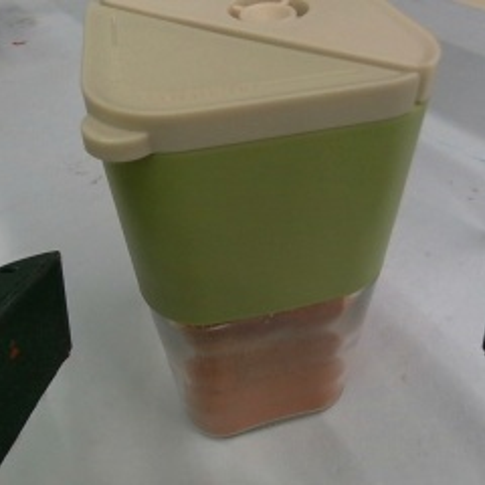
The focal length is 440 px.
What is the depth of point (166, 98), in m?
0.065
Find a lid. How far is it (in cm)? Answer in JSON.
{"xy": [211, 73], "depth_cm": 6.9}
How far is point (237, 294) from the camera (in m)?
0.092
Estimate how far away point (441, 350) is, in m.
0.168
